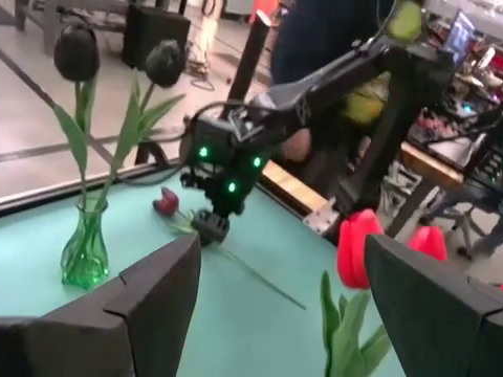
Which side should I shove the green vase from, right or left, so it slides out of the frame across the more distant side edge? Answer in JSON. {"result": "left"}
Would the green vase mostly fit inside a crop of the image's right half? Answer in JSON. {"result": "no"}
